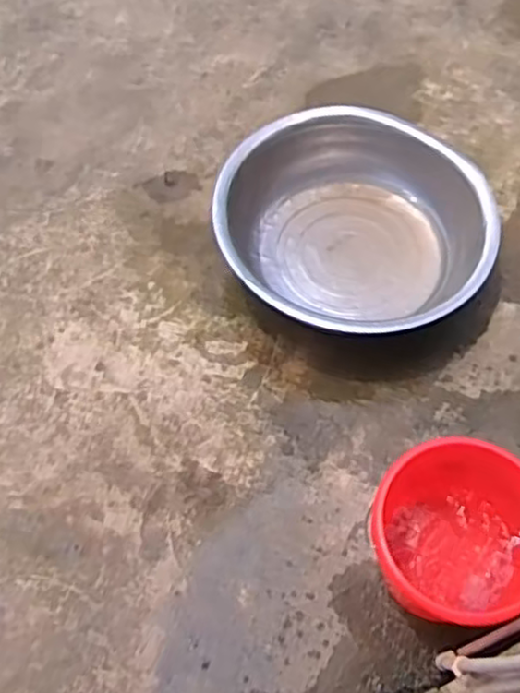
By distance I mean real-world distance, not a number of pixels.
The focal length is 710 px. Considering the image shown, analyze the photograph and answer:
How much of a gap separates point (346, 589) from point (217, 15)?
66.96 inches

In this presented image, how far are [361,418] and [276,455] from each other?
21.1 cm

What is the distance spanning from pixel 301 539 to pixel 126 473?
383 millimetres

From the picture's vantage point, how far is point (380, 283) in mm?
1705

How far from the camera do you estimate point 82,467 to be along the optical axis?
1.490 meters

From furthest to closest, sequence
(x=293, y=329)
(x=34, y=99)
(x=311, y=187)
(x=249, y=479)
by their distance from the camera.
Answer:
1. (x=34, y=99)
2. (x=311, y=187)
3. (x=293, y=329)
4. (x=249, y=479)

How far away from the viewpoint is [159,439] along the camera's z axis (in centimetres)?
151.5

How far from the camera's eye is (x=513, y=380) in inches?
61.66

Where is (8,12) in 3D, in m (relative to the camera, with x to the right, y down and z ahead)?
(-0.741, -0.989, 2.170)

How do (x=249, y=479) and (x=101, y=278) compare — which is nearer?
(x=249, y=479)

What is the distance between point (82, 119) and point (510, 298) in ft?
3.990

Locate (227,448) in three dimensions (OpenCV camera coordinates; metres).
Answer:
(-0.067, 0.217, 1.506)

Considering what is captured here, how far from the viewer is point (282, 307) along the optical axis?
1.558 meters

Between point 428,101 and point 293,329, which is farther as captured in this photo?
point 428,101

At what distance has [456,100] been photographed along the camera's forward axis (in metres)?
1.996

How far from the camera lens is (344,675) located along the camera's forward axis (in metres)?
1.288

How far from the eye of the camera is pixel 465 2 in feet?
7.079

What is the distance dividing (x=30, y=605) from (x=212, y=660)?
1.173ft

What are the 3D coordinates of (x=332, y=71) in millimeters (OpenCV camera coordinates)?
(205, -770, 1995)

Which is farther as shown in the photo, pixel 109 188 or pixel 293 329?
pixel 109 188

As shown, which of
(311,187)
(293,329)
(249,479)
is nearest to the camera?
(249,479)

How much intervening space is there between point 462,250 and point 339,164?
37.1cm

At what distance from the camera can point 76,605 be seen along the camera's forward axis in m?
1.350
